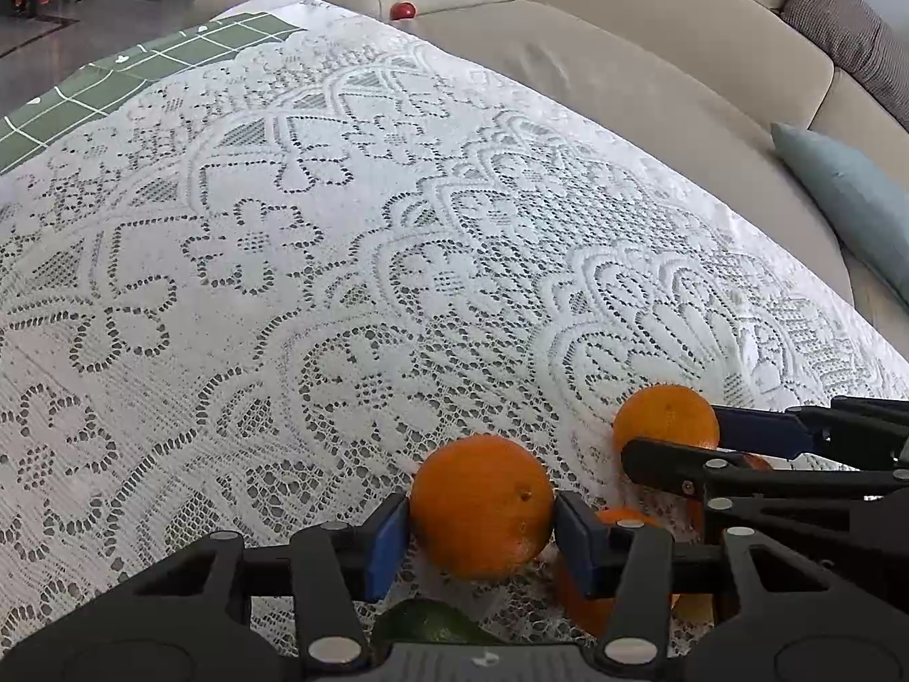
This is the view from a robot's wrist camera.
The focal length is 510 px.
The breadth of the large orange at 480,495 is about 4.0 centimetres.
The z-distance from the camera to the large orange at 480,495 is 13.5 centimetres.
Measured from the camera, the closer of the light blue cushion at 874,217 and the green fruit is the green fruit.
